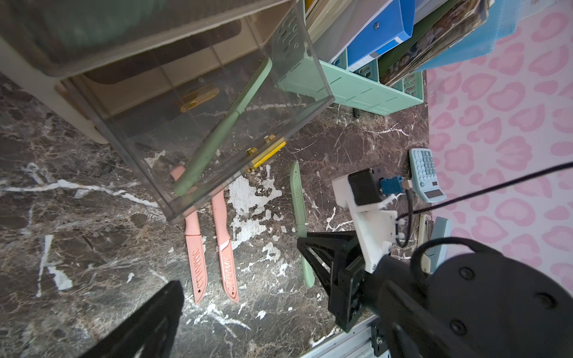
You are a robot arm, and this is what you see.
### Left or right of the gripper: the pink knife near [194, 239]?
Left.

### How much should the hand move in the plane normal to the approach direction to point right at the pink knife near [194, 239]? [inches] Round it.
4 inches to the left; 4 inches down.

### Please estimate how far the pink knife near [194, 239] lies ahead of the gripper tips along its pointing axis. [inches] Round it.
5 inches.

